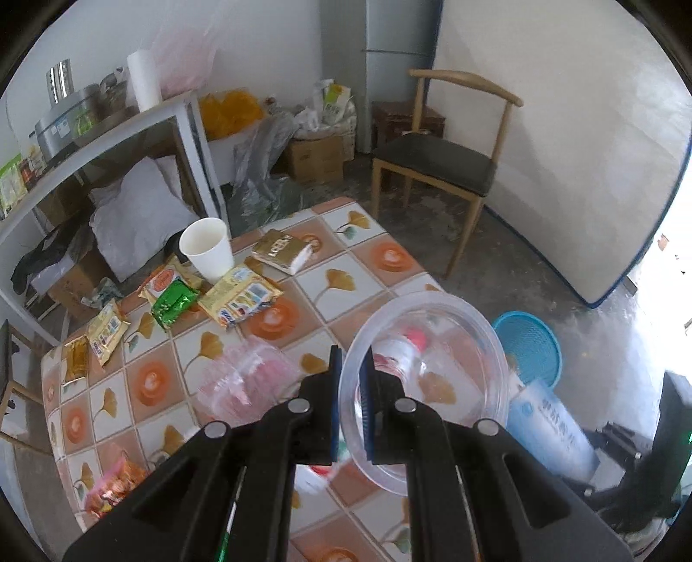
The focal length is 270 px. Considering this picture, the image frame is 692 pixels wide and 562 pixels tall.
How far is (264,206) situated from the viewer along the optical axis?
1.04 m

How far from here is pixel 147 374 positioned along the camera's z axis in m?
0.28

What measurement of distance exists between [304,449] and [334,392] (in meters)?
0.03

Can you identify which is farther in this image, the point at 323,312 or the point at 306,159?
the point at 306,159

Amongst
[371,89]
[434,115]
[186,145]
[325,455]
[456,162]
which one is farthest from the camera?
[371,89]

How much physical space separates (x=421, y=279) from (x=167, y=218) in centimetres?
129.9

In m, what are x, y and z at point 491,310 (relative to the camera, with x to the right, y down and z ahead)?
(0.540, 0.073, 0.888)

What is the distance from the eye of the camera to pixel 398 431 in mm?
69

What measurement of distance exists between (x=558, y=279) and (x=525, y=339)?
0.62 metres

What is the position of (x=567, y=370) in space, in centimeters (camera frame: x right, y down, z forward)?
(83.7, 30.3, 71.5)

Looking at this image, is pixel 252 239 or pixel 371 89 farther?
pixel 371 89

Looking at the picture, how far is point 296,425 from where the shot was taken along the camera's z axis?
0.07m

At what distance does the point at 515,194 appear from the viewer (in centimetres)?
106.2

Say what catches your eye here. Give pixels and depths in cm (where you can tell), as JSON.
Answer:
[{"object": "pink plastic bag", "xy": [242, 389], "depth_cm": 25.0}, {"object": "wooden chair", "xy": [446, 160], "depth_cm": 77.7}, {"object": "paper cup", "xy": [206, 249]}, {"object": "gold packet", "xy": [281, 251], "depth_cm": 37.7}, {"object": "clear plastic bowl", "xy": [433, 389]}, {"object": "tiled table", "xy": [381, 260], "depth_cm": 40.4}]

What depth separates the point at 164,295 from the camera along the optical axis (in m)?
0.32

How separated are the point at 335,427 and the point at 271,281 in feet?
1.01

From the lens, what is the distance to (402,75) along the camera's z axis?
122.3 cm

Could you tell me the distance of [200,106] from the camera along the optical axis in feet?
3.50
